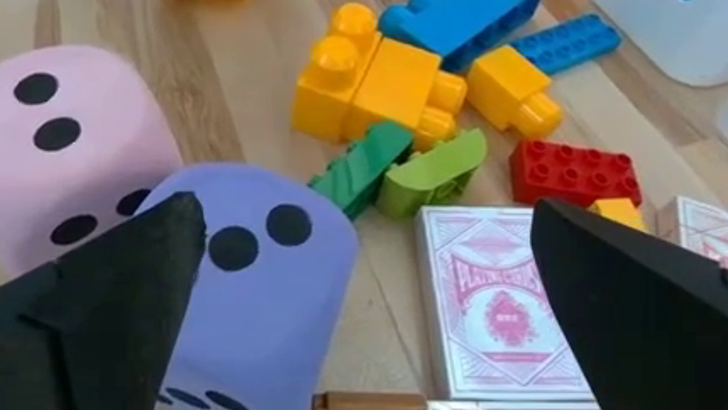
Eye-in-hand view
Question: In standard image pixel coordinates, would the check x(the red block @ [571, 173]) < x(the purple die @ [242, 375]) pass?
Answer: No.

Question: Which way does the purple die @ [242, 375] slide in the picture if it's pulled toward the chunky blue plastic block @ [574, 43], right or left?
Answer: Right.

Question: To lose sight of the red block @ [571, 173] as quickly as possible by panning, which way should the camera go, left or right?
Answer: Left.

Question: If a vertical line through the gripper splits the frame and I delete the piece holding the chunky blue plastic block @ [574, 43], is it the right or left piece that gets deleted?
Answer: Right.

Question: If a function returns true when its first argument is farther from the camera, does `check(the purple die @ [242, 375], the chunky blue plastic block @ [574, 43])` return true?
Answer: No.

